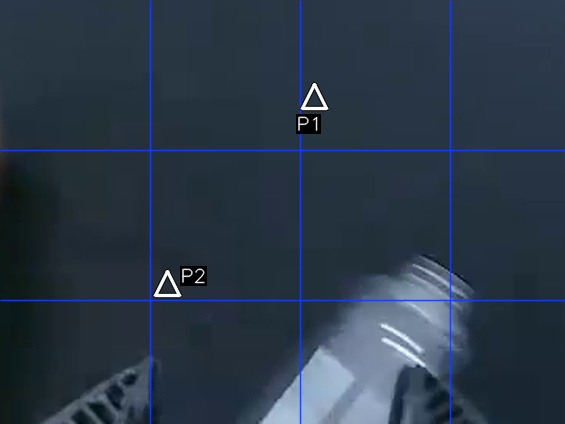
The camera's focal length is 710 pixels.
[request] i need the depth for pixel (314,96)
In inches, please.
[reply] 14
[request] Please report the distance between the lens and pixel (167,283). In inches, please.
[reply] 12
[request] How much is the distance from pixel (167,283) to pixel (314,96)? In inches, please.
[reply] 5
